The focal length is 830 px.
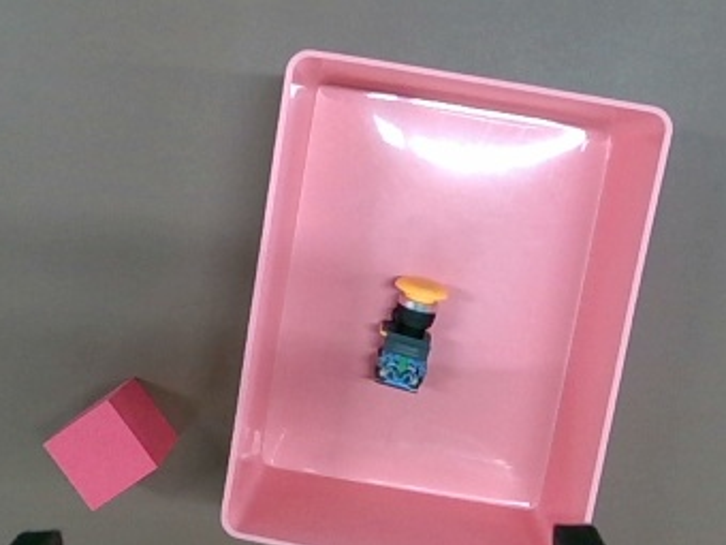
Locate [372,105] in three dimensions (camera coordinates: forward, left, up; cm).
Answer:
(60.0, -0.7, 12.2)

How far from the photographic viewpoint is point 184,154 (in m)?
0.614

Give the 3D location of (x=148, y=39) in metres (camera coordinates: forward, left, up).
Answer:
(0.602, 0.158, 0.172)

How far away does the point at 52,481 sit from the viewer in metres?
0.661

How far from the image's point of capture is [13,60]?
0.609 m

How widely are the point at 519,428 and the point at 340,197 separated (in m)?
0.222

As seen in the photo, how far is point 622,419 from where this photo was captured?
632 millimetres

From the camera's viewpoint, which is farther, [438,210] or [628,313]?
[438,210]

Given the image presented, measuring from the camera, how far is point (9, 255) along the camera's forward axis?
0.633m

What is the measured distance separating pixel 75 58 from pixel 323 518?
380 millimetres

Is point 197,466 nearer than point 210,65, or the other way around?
point 210,65

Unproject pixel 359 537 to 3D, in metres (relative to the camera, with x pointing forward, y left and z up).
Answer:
(0.576, 0.002, -0.182)

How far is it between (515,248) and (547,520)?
0.201 meters

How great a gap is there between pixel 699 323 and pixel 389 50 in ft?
1.007

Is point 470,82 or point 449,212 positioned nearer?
point 470,82

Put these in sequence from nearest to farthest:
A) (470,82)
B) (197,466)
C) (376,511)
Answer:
(470,82), (376,511), (197,466)

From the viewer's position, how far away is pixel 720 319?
61.6cm

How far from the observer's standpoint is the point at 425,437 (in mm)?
640

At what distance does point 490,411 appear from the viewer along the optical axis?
0.634 m

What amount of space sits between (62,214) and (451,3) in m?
0.330

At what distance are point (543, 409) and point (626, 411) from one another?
0.208 feet

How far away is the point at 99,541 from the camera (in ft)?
2.189

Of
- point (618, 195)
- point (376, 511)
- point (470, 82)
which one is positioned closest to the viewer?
point (470, 82)
